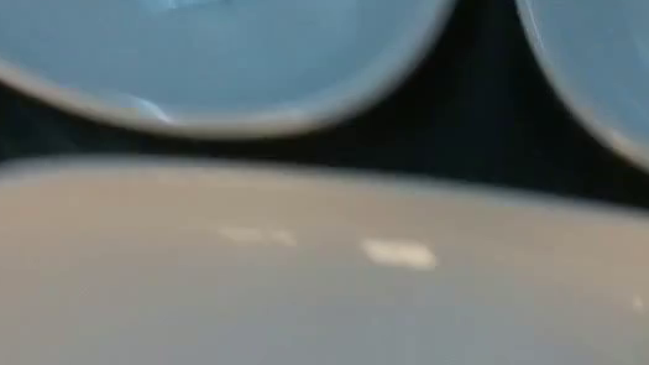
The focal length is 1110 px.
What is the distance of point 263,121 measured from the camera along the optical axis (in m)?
0.221

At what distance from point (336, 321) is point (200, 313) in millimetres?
28

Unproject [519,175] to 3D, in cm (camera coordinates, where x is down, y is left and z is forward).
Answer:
(-0.1, -4.0, 23.2)

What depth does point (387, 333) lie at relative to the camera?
0.752ft

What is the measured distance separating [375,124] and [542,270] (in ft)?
0.148

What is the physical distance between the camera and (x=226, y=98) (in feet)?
0.725

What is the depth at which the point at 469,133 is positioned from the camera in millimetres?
232

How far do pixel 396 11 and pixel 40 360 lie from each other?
10.1 centimetres

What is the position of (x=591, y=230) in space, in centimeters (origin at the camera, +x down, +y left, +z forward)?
(1.0, -5.3, 22.5)

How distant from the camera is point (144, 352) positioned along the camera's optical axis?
0.227 metres

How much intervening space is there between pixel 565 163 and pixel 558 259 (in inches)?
0.78

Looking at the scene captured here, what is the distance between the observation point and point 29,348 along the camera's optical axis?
225mm

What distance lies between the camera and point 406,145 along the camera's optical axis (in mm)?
231

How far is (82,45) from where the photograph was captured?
0.709 feet

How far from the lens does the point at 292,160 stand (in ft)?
0.754

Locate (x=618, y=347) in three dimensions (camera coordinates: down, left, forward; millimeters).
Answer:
(34, -61, 232)

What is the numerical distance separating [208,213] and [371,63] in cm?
4.4

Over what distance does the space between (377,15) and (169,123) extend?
0.047 metres
